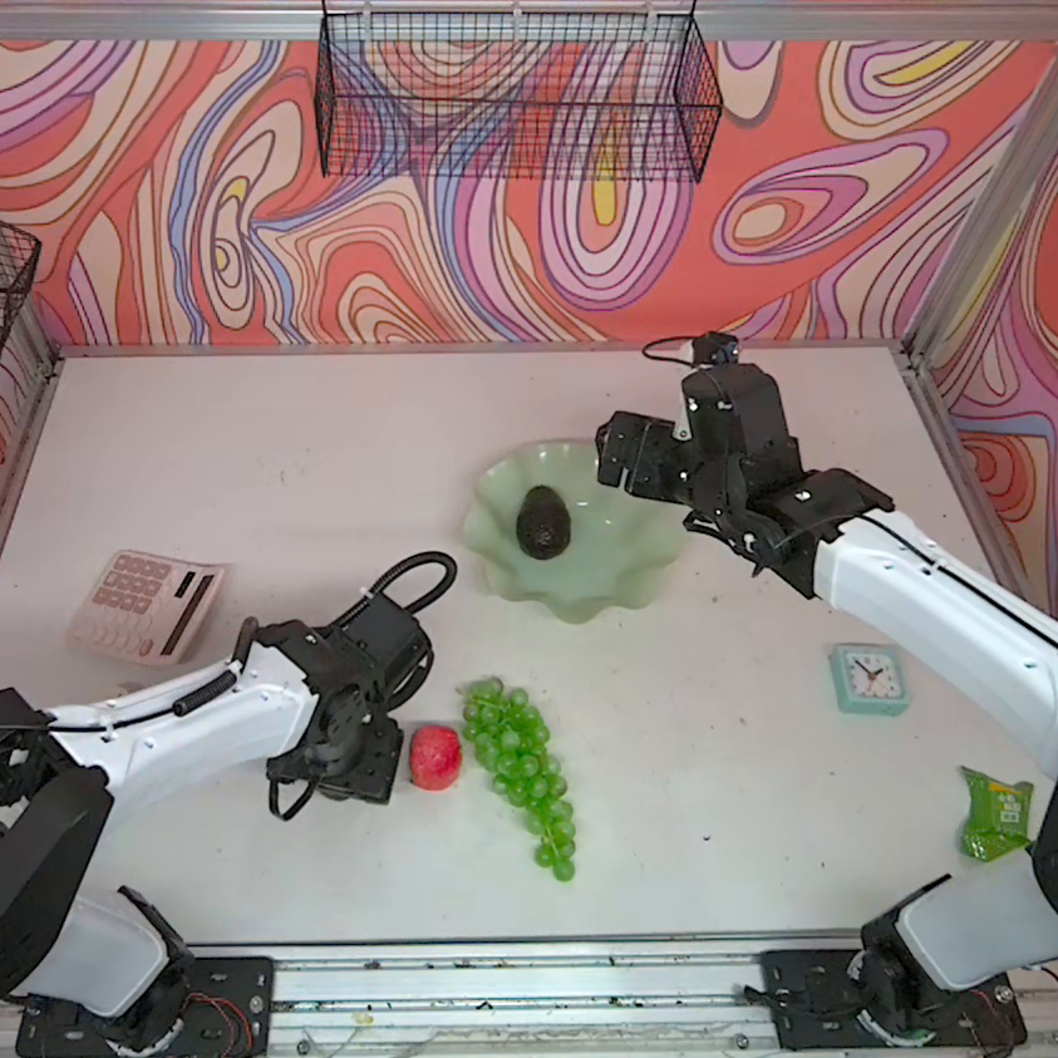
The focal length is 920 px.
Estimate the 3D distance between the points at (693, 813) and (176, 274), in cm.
86.4
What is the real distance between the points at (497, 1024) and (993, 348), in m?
0.954
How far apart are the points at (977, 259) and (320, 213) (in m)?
0.821
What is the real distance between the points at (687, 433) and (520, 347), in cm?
53.2
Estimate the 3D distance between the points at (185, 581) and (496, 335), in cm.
54.1
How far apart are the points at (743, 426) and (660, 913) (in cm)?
46.5
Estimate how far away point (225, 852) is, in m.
0.829
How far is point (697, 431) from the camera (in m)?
0.680
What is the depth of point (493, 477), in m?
1.034
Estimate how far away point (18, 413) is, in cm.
121.9
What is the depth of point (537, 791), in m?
0.822
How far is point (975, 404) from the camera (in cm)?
118.0
